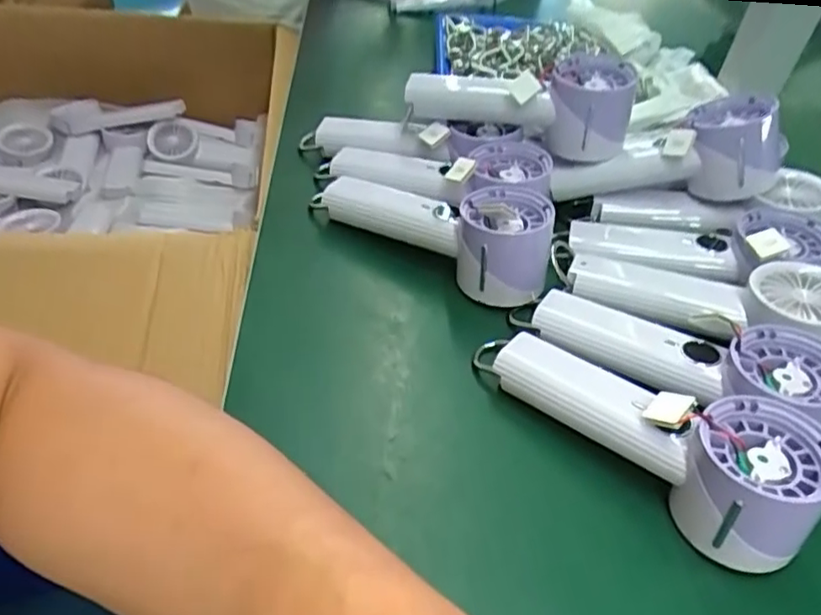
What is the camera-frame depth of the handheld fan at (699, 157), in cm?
48.3
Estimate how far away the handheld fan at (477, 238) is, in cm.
45.4
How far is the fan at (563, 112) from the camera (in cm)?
48.2
